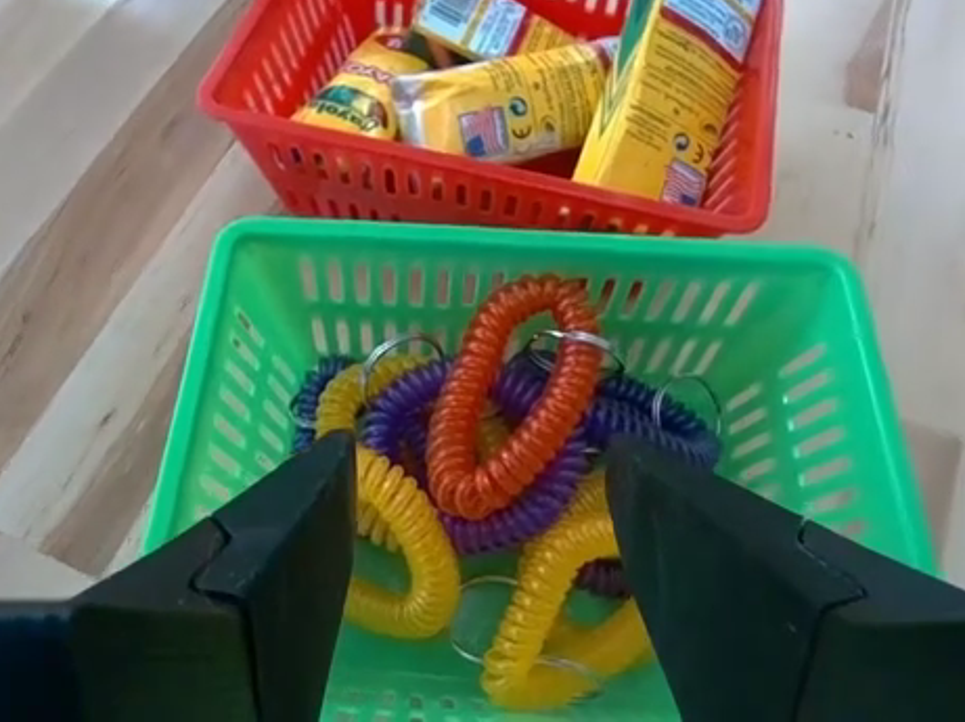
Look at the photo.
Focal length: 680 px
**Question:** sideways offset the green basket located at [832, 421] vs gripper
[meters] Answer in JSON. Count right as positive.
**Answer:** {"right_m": 0.085}

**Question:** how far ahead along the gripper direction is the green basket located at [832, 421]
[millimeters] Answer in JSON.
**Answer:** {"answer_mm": 44}

